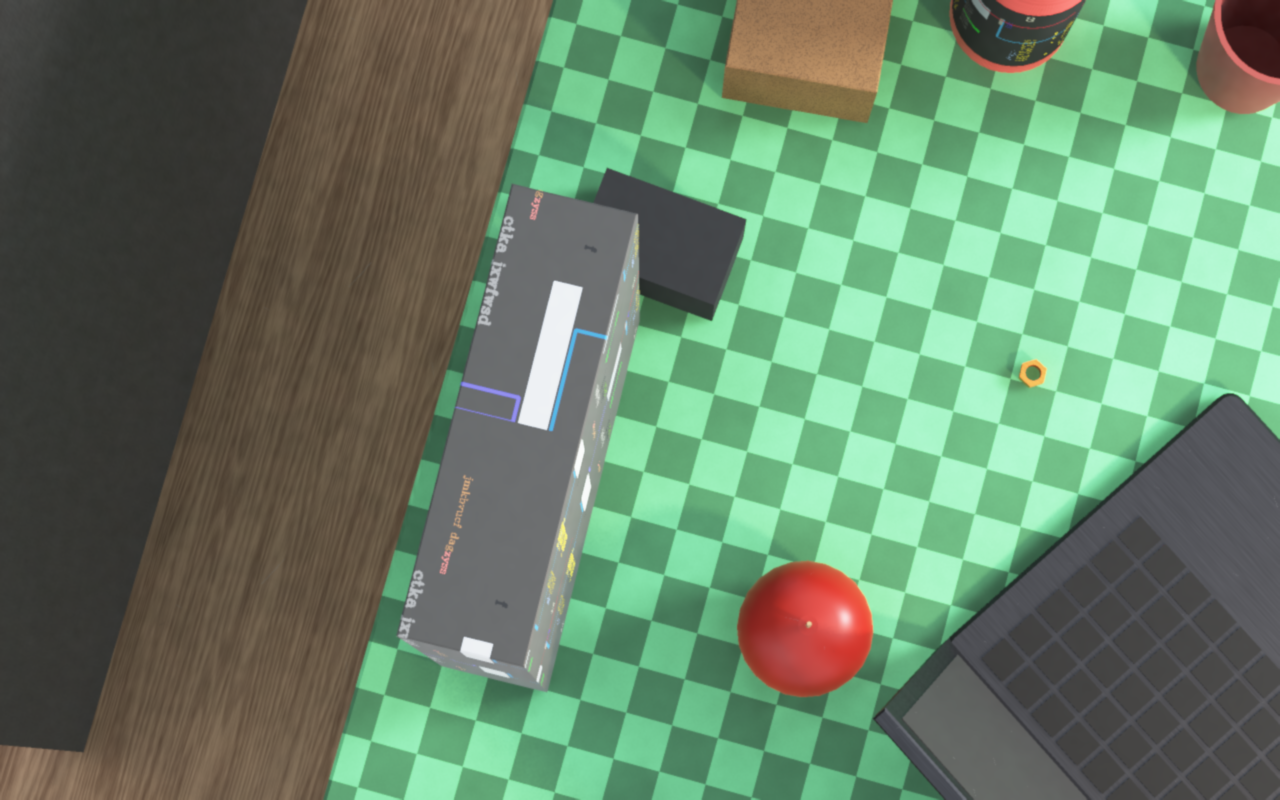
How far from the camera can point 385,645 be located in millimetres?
1592

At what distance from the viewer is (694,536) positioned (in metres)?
1.599

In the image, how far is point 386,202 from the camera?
256.8 cm

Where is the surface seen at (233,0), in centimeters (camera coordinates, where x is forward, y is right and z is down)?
(228.7, -30.2, -29.7)

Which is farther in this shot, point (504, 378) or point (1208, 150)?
point (1208, 150)

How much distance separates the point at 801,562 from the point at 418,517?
0.666ft

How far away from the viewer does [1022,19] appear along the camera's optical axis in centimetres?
152.2

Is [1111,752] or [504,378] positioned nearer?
[504,378]

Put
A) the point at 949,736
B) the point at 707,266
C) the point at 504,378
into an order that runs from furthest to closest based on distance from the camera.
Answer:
the point at 707,266 > the point at 949,736 > the point at 504,378

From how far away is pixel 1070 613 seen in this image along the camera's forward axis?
1581mm

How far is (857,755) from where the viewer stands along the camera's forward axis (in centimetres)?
158.5

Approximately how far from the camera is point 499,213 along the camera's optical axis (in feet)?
5.321

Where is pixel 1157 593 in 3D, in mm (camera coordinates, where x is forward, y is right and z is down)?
(1583, 266, 100)

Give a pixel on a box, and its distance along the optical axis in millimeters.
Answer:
(527, 440), 1308 millimeters

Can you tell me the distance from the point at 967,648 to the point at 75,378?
77.8 cm

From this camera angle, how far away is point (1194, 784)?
1569mm

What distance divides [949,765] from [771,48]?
38.3 centimetres

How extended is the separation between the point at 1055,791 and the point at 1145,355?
0.241 meters
